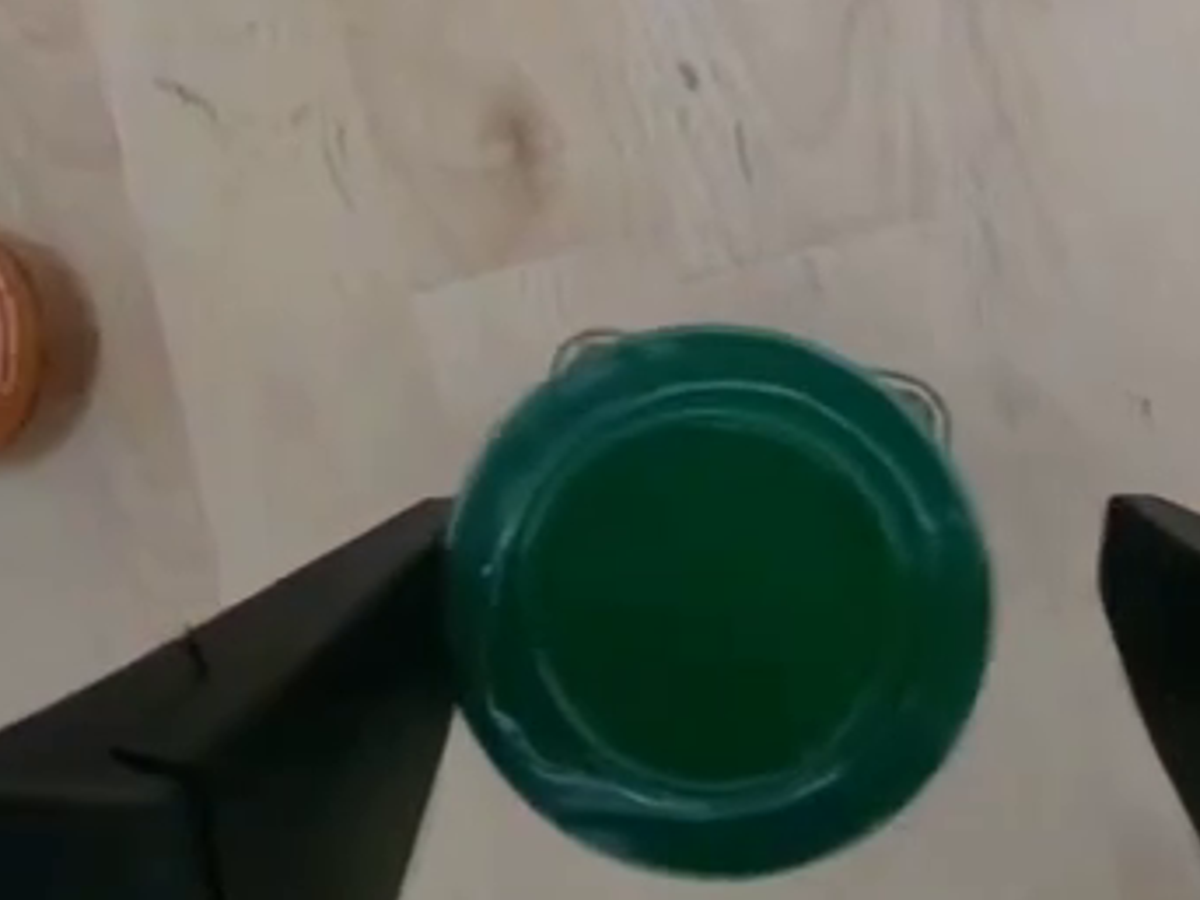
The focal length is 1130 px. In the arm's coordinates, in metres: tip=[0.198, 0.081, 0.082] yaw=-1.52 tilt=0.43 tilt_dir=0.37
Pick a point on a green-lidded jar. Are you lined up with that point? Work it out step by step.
Green-lidded jar: pixel (722, 597)
Going straight down, the gripper lands at: (787, 542)
Error right in the image ≈ -0.003 m
Error up in the image ≈ -0.001 m
Image right, in the arm's axes = (cos(yaw), sin(yaw)) = (cos(-1.52), sin(-1.52)) = (0.051, -0.999)
Image up, in the arm's axes = (-sin(yaw), cos(yaw)) = (0.999, 0.051)
Move = error right × image right + error up × image up = -0.003 × (0.051, -0.999) + (-0.001) × (0.999, 0.051) = (-0.001, 0.003) m
Target = tip + move = (0.198, 0.081) + (-0.001, 0.003) = (0.197, 0.084) m
Distance to move = √((-0.001)² + 0.003²) = 0.003 m
Lined up (within 0.02 m)? 0.003 < 0.02, so yes
